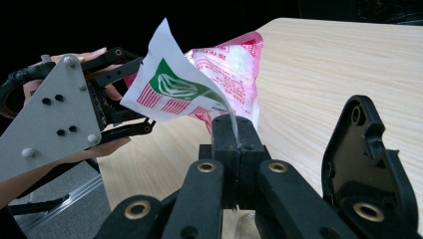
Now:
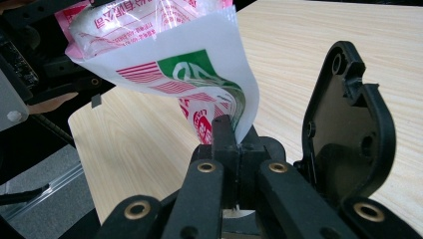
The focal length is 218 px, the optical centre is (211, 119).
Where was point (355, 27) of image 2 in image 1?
[374, 49]
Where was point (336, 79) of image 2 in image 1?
[356, 129]
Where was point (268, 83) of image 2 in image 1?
[285, 106]
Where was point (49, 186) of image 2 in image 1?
[69, 197]
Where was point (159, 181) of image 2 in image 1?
hidden
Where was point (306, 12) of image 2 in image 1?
[323, 33]
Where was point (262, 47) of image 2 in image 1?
[279, 68]
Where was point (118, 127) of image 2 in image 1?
[138, 148]
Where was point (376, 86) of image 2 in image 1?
[396, 152]
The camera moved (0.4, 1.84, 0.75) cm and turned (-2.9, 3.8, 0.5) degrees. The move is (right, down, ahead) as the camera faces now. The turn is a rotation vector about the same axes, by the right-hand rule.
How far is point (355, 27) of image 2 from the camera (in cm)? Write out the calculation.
Match in image 1: (374, 49)
Lens distortion: small
With the camera's turn undone = (374, 49) rotated by (2.9, -3.8, -0.5) degrees = (354, 39)
Disparity in y = 39 - 27 = 12 px
Pixels from centre = 39 - 119 = -80 px
Depth = (focal length * move down - pixels from centre * move ahead) / disparity = (218 * 1.84 - (-80) * 0.75) / 12 = (401.12 - (-60)) / 12 = 461.12 / 12 = 38.4 cm
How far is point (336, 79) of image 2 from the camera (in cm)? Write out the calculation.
Match in image 1: (356, 129)
Lens distortion: small
With the camera's turn undone = (356, 129) rotated by (2.9, -3.8, -0.5) degrees = (336, 117)
Disparity in y = 117 - 79 = 38 px
Pixels from centre = 117 - 119 = -2 px
Depth = (focal length * move down - pixels from centre * move ahead) / disparity = (218 * 1.84 - (-2) * 0.75) / 38 = (401.12 - (-1.5)) / 38 = 402.62 / 38 = 10.6 cm
